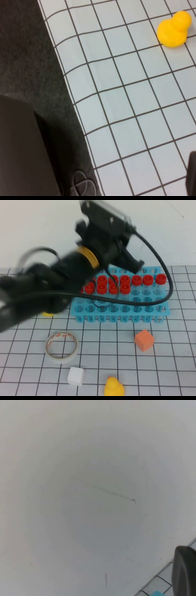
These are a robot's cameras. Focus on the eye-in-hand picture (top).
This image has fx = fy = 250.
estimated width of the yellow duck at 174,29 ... 1.8 inches
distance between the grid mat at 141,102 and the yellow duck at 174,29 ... 4.8 inches
